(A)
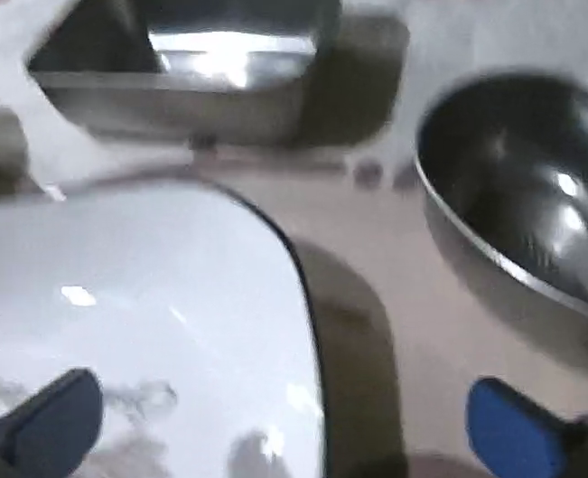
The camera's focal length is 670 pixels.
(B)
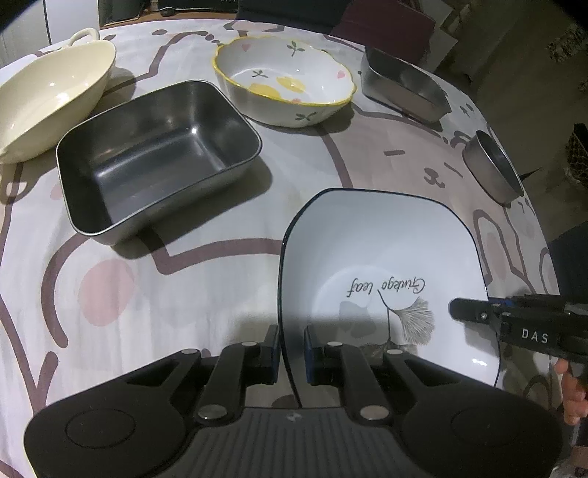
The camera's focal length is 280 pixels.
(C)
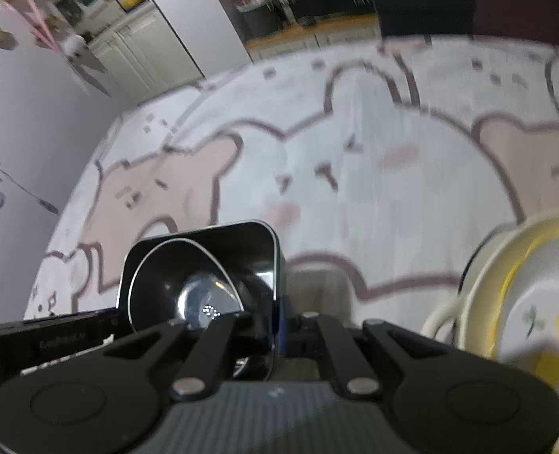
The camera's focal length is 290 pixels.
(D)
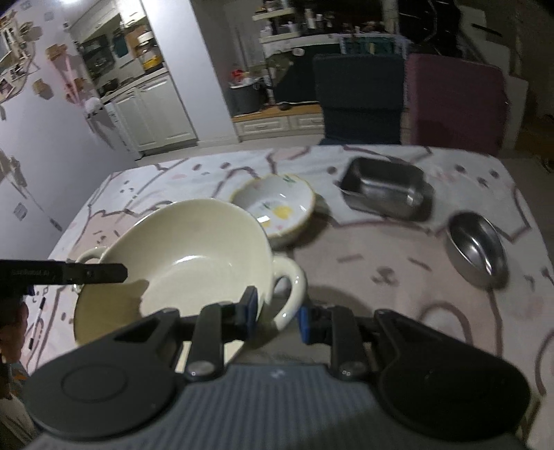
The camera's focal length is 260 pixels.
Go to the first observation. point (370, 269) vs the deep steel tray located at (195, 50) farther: The deep steel tray located at (195, 50).
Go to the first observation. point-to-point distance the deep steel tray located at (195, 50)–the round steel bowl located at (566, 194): 21 cm.
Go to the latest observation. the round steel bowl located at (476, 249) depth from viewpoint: 30 cm.
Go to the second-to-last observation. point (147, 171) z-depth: 45 cm.
